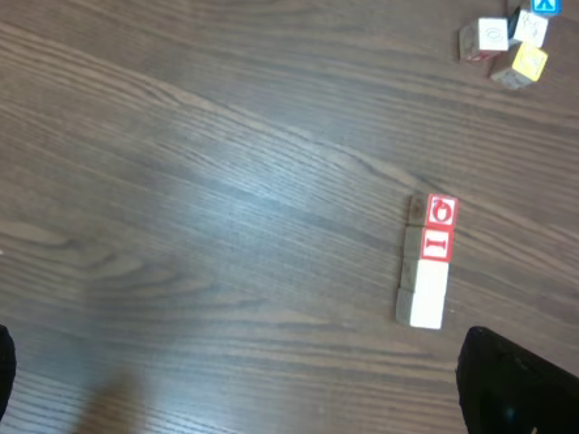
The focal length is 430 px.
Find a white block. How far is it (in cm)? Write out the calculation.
Location: (482, 35)
Opposite edges: (483, 18), (483, 59)
Apparent size = 59 - 18 = 41 px
Actual size ≈ 3.7 cm
Depth = focal length · actual size / apparent size = 430 · 3.7 / 41 = 38.8 cm
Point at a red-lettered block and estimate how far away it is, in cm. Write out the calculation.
Location: (433, 209)
Opposite edges: (431, 228), (436, 194)
Apparent size = √((436 - 431)² + (228 - 194)²) = 34 px
Actual size ≈ 3.1 cm
Depth = focal length · actual size / apparent size = 430 · 3.1 / 34 = 39.2 cm
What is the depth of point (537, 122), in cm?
43.9
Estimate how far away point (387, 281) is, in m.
0.413
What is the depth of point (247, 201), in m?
0.397
